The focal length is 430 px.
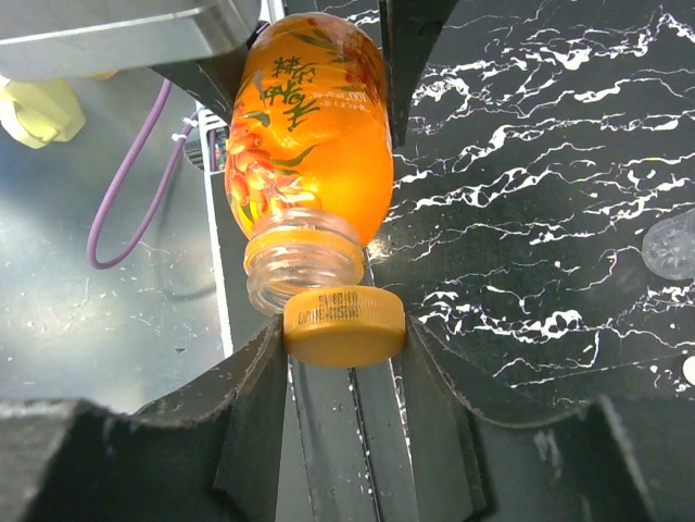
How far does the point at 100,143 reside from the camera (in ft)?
1.73

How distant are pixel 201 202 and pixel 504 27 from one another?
1.405 ft

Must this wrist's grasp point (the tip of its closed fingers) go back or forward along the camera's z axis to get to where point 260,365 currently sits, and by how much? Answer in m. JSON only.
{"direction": "back", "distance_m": 0.053}

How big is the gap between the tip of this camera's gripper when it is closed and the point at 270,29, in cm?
12.0

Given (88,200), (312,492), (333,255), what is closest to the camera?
(333,255)

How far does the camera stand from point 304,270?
5.20 inches

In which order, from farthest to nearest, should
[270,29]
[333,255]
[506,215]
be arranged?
[506,215] > [270,29] > [333,255]

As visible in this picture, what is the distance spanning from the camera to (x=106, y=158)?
1.716ft

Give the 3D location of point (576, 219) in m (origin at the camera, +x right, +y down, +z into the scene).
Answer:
(0.245, -0.051, 0.461)

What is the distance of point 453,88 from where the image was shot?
509mm

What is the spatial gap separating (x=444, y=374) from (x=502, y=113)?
18.92 inches

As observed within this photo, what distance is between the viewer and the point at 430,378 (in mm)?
89

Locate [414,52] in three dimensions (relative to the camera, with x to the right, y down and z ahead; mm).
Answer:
(21, -70, 140)

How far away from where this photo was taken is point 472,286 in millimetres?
454

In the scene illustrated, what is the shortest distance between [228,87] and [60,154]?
19.51 inches

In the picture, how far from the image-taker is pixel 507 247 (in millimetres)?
460

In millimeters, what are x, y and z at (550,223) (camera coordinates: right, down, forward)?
(217, -46, 463)

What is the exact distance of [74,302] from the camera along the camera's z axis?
1.588ft

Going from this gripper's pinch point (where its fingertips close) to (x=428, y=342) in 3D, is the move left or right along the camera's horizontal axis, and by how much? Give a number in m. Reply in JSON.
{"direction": "right", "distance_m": 0.021}

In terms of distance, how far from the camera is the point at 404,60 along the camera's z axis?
14.3 cm

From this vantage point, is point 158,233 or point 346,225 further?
point 158,233

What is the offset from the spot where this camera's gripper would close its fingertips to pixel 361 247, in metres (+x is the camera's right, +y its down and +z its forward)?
(0.005, -0.026, 0.007)

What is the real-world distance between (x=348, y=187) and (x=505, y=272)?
0.36 m

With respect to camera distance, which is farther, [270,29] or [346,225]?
[270,29]

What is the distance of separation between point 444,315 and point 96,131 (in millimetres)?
484

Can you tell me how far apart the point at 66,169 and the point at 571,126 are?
2.007 feet

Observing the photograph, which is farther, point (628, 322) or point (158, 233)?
point (158, 233)
